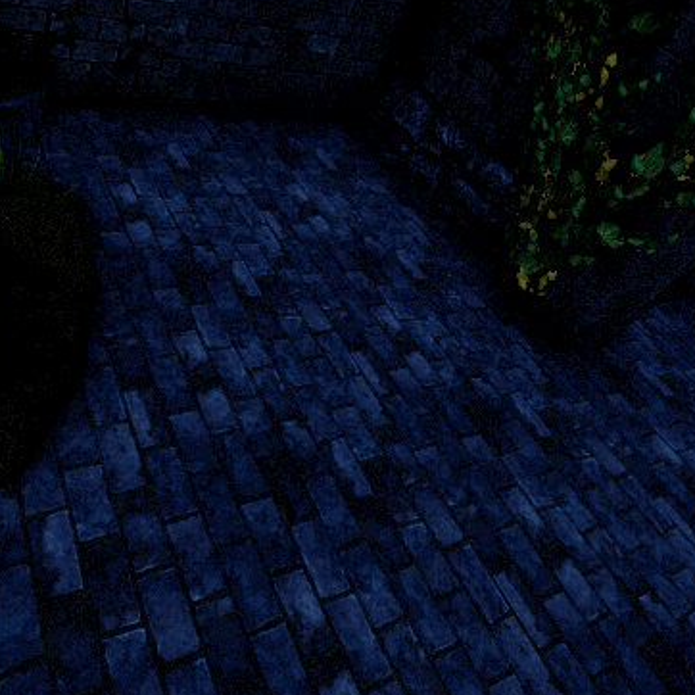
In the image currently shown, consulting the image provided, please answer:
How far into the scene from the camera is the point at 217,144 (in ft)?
17.0

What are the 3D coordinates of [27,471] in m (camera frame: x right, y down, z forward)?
(-1.46, 0.55, 2.73)

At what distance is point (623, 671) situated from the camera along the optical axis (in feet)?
10.9

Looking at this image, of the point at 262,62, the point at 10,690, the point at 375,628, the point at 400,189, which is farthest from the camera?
the point at 400,189

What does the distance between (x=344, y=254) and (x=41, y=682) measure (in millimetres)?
3354

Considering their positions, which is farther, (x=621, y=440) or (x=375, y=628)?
(x=621, y=440)

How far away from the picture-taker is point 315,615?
2.86m

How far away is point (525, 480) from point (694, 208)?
2.04 meters

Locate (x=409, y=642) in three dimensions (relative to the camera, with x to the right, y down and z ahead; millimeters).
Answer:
(253, 1289, 2964)

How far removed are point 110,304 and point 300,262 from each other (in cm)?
149

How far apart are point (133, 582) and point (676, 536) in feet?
10.6

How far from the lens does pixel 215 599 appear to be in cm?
272

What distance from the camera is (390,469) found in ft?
11.7

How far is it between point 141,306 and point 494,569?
2.43 meters

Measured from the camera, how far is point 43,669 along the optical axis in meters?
2.31

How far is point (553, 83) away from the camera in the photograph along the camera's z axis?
14.6 feet

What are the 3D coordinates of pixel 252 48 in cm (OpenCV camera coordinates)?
(-87, -270, 519)

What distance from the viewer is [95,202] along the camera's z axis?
4081 mm

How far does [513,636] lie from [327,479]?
1.12m

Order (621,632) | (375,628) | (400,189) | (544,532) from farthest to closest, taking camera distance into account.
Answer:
1. (400,189)
2. (544,532)
3. (621,632)
4. (375,628)

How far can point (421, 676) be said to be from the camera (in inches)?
114

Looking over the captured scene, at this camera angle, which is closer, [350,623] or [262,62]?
[350,623]

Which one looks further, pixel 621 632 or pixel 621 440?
pixel 621 440
